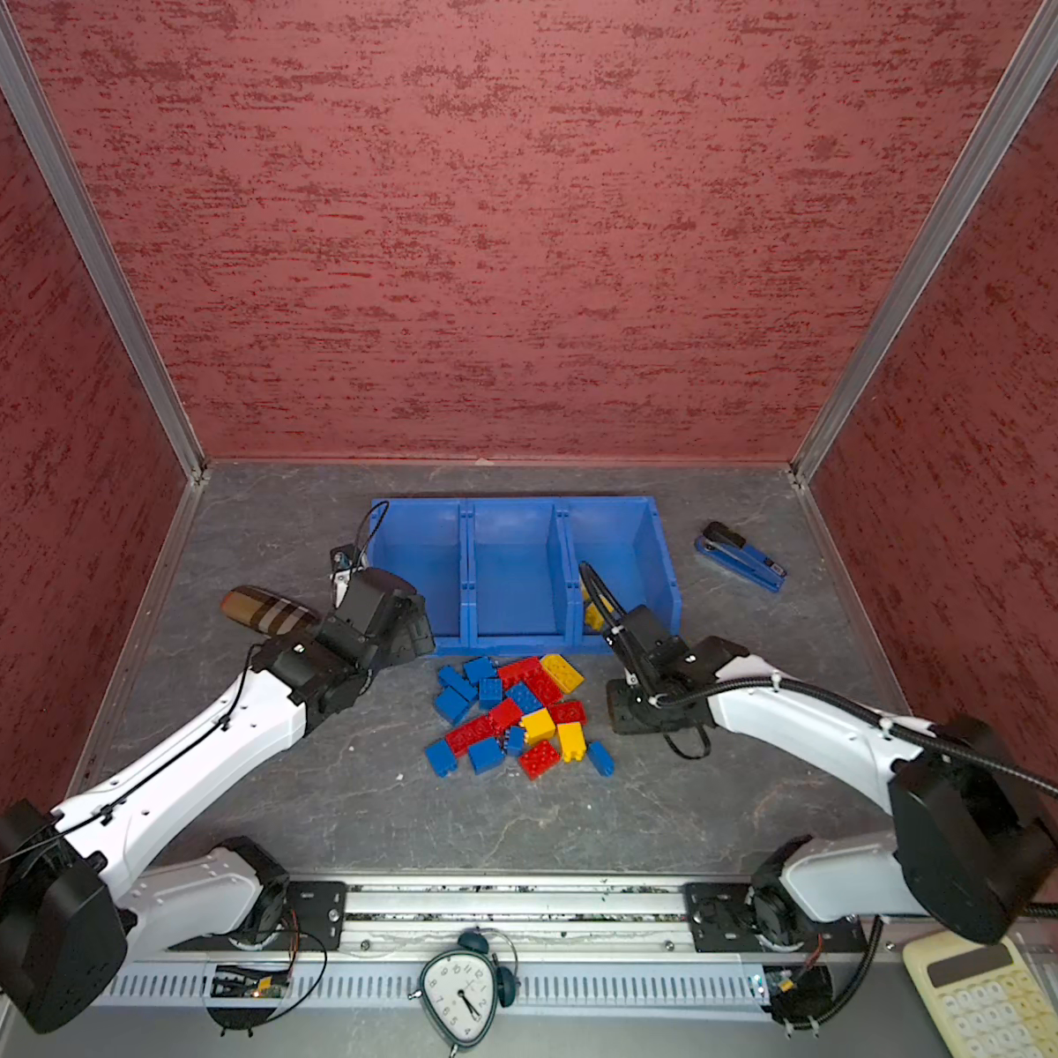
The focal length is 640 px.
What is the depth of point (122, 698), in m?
0.984
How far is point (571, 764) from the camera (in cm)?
87.3
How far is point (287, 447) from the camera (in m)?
1.258
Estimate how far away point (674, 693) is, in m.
0.632
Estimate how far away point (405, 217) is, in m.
0.894
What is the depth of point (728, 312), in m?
1.014
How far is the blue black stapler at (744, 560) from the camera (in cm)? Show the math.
True size ≈ 16.0 cm
Edges: (702, 532), (786, 588)
Size in the image = √((786 − 702)² + (588 − 532)²) = 101 px
Distance from the camera = focal length × true size ÷ size in the image = 640 × 16.0 ÷ 101 = 101.4 cm
